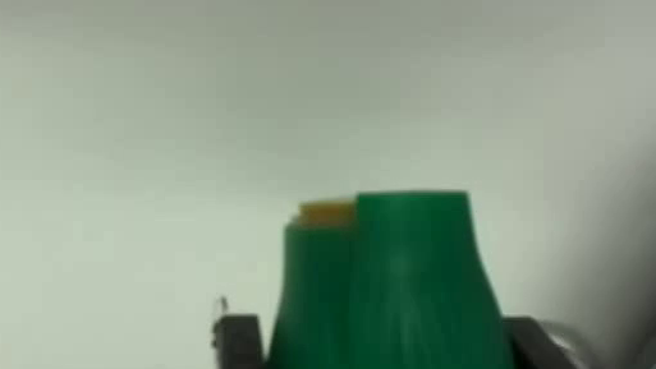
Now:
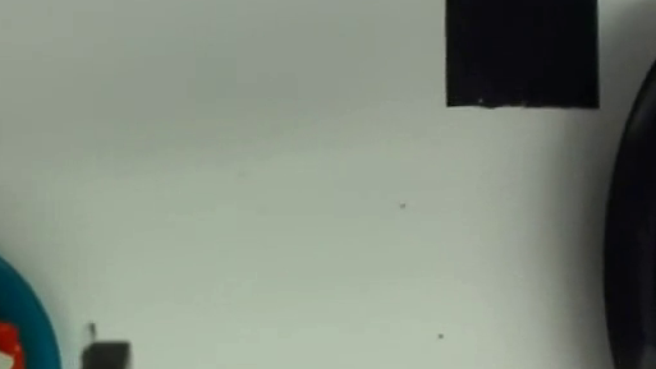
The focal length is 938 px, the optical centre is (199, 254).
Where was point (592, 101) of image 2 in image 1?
out of view
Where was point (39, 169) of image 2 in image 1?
out of view
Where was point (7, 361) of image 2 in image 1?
out of view
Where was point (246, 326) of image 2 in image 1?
out of view
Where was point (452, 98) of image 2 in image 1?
out of view
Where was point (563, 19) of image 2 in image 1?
out of view
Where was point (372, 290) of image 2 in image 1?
out of view
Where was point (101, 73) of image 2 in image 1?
out of view
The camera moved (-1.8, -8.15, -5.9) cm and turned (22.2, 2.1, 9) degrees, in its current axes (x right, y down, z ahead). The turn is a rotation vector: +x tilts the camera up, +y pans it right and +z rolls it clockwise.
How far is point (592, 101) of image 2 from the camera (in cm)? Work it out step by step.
Same point in image 1: out of view, so can't triangulate
Depth by eye ≈ 30.4 cm
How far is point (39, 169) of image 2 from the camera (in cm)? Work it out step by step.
Same point in image 1: out of view, so can't triangulate
Depth by eye ≈ 30.5 cm
